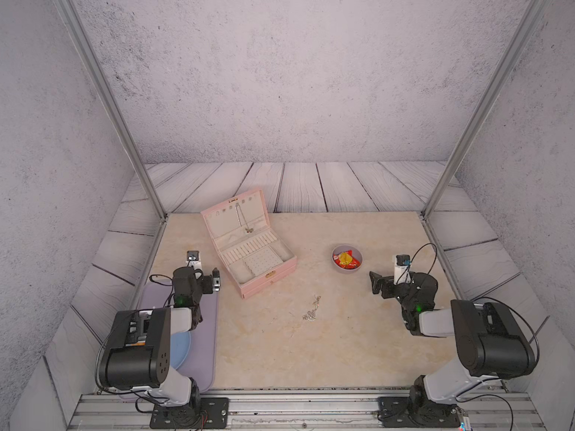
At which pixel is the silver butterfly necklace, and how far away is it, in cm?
(237, 206), 97.8 cm
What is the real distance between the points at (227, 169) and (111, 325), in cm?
67.4
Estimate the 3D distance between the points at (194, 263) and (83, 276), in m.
0.299
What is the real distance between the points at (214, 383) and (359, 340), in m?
0.453
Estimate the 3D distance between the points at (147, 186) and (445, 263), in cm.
123.2
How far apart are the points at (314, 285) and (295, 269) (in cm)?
9.0
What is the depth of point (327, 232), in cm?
116.7
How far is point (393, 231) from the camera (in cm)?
118.4
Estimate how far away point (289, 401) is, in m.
0.779
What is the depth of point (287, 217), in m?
1.231
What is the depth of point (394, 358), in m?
0.843
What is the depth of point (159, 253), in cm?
110.7
